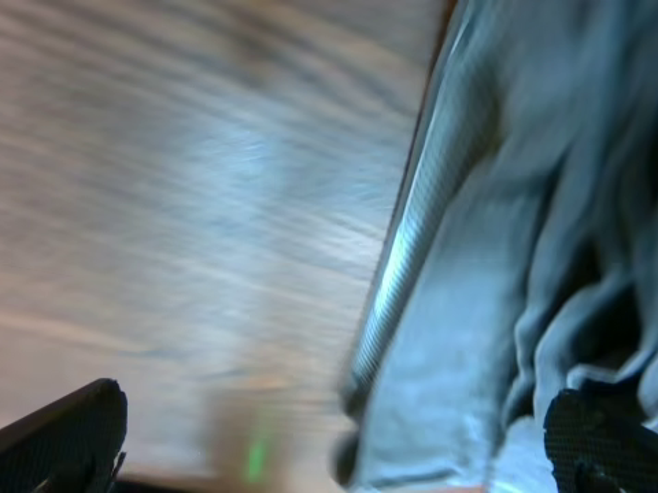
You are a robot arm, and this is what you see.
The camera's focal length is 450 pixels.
For alignment with the grey cloth @ x=598, y=280, what lateral step should the arm take?
1. right: 8.6 cm
2. left: 8.6 cm
1
Forward distance along the gripper's axis, fingertips to the grey cloth @ x=598, y=280?
1. 10.7 cm
2. 5.6 cm
3. 20.5 cm
2
